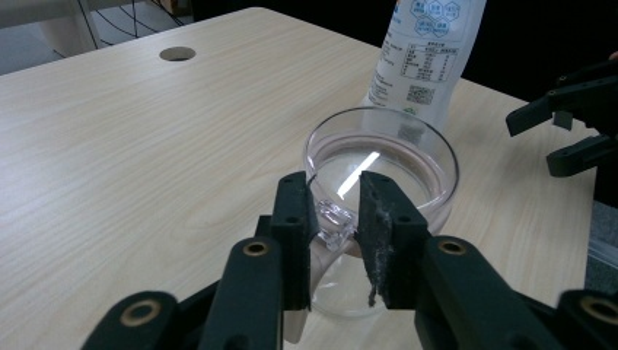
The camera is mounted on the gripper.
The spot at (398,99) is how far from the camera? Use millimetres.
That's 272 mm.
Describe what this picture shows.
A black gripper is at a clear cup on a light wood-grain table, with a white printed package behind it and another black gripper at the right edge.
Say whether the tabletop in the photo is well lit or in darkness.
Well lit.
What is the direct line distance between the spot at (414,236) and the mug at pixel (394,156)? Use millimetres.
Around 111 mm.
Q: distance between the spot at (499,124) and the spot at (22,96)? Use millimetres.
Approximately 552 mm.
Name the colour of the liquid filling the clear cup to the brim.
The cup isn't full; it looks empty.
